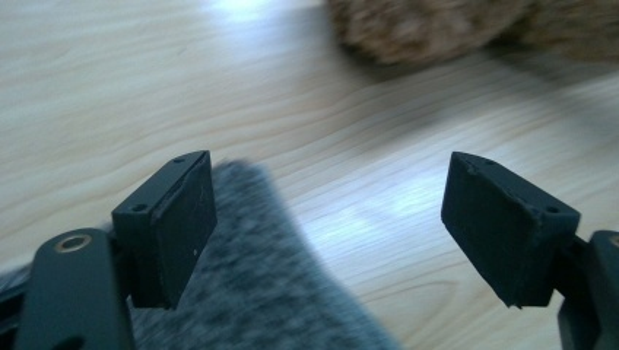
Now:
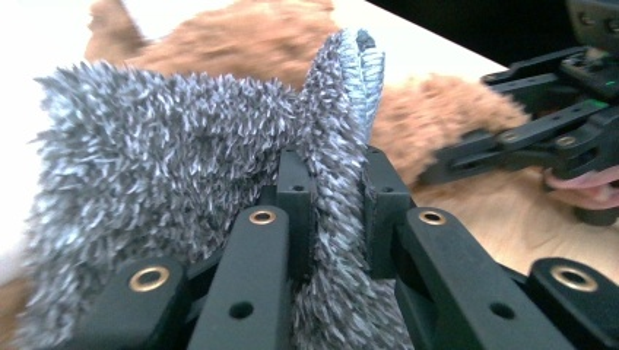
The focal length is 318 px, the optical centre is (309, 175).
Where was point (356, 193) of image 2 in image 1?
moved
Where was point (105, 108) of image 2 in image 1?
out of view
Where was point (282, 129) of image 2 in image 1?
out of view
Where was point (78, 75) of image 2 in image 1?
out of view
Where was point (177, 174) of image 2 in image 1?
out of view
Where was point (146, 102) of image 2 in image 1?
out of view
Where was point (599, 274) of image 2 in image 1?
on the gripper
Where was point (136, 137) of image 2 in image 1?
out of view
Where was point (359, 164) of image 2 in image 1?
moved
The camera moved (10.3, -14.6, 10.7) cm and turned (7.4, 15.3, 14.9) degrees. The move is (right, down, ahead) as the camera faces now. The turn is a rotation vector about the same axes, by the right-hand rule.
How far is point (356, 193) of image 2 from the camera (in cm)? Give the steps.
Match in image 1: it moved, so can't triangulate
Depth by eye ≈ 9.2 cm
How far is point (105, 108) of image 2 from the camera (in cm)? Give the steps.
Match in image 1: out of view, so can't triangulate
Depth by eye ≈ 10.5 cm
